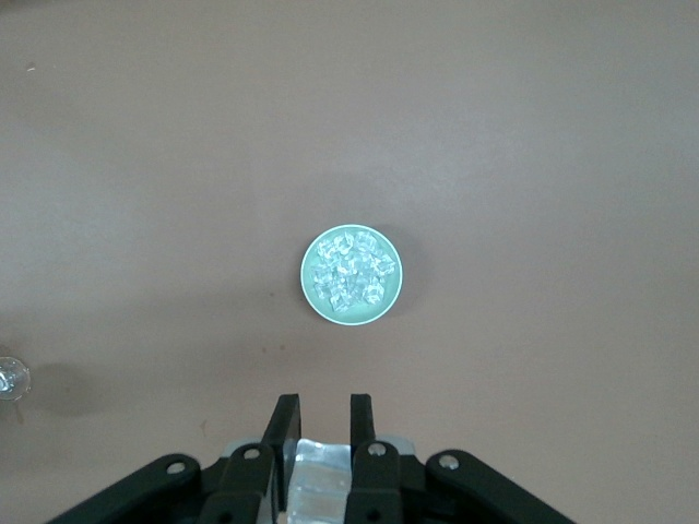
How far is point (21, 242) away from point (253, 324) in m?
0.36

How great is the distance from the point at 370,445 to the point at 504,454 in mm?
604

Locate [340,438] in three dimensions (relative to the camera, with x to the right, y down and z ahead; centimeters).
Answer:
(-1.8, 26.1, 63.0)

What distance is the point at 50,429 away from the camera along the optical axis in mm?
636

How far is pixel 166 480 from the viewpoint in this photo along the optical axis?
0.10m

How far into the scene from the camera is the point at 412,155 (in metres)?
0.59

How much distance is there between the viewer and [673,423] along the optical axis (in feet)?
2.03

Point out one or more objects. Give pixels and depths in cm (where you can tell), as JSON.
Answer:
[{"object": "clear glassy block", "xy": [317, 480]}, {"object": "bowl", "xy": [310, 274], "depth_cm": 57.5}]

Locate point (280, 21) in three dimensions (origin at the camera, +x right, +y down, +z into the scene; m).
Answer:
(-0.098, -0.330, 0.571)

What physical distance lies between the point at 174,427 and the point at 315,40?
0.59 metres

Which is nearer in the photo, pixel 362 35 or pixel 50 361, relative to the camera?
pixel 362 35

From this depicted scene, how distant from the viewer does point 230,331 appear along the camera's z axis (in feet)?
2.02

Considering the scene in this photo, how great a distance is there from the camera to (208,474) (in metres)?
0.11

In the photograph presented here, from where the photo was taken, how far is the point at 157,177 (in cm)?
59.5

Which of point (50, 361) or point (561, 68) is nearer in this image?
point (561, 68)

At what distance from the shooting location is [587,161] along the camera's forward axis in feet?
1.92

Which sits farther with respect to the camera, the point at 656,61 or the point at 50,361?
the point at 50,361

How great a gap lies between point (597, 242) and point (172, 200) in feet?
1.99
